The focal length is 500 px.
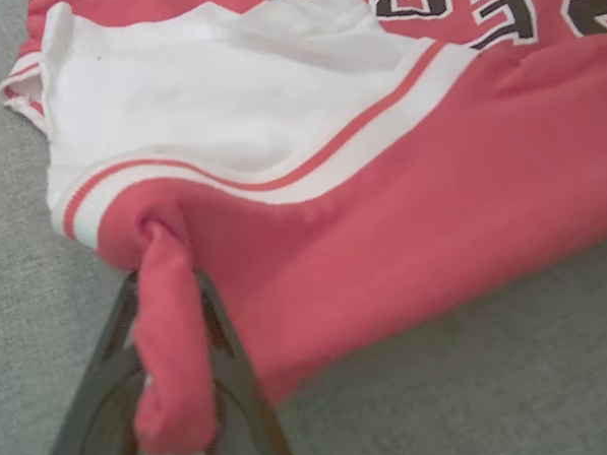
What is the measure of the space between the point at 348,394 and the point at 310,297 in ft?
0.08

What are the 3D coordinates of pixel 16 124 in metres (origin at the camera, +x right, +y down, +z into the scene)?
(-0.104, -0.039, 0.165)

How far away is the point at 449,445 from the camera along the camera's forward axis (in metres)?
0.12

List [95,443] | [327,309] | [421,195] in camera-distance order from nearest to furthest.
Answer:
[95,443] → [327,309] → [421,195]

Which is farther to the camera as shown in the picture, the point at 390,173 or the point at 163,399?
the point at 390,173

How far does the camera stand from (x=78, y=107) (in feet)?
0.50

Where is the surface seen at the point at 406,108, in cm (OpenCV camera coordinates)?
(3.0, -3.6, 16.6)

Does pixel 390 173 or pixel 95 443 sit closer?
pixel 95 443

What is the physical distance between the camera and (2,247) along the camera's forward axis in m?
0.13

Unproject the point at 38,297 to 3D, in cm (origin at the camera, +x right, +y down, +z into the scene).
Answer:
(-7.4, 2.0, 12.7)

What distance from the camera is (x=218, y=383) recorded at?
0.07 meters

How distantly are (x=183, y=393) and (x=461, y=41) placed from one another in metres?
0.17

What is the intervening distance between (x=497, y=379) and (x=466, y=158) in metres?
0.06

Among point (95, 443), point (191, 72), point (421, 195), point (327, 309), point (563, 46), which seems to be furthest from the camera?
point (563, 46)

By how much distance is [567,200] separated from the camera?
147 mm

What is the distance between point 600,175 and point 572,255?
2.2 cm

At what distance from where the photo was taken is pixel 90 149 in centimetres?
14.0

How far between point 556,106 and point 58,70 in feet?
0.53

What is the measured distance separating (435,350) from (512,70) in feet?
0.34

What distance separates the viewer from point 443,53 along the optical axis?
184mm

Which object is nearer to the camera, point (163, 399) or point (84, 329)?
point (163, 399)

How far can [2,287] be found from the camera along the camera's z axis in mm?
126

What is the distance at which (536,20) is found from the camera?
20.8 cm
